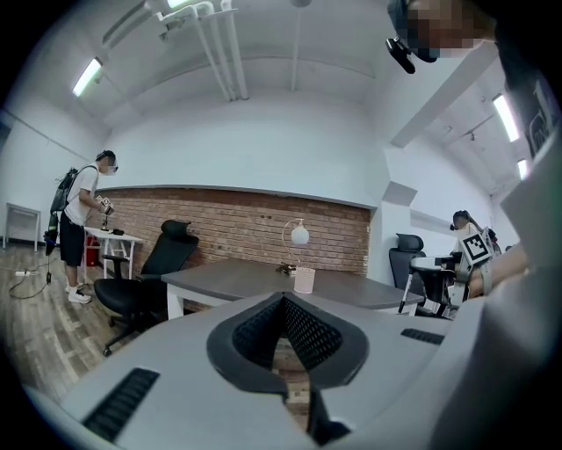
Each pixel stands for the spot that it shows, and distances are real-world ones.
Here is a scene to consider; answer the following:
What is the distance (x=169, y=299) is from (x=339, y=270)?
1342mm

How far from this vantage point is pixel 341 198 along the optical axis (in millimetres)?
1194

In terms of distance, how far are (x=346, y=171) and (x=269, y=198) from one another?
0.849 meters

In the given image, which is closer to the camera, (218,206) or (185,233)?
(185,233)

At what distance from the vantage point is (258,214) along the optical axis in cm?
130.3

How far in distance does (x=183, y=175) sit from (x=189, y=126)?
827 mm

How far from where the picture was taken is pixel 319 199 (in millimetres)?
1246

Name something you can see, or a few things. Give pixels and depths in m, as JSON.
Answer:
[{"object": "table", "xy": [246, 280], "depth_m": 0.634}, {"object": "pen holder", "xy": [304, 280], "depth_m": 0.556}]

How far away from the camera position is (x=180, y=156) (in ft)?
4.148

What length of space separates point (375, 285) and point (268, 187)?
1152 millimetres

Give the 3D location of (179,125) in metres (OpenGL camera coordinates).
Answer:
(-1.460, 1.434, -1.347)

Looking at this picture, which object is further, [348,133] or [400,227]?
[348,133]

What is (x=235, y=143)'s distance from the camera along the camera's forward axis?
1.279 meters

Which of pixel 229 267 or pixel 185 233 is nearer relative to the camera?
pixel 229 267

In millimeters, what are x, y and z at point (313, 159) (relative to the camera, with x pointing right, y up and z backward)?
(323, 669, -1252)

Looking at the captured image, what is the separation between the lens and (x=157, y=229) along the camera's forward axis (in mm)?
1271

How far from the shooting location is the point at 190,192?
1.339m

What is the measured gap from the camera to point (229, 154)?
1258 mm
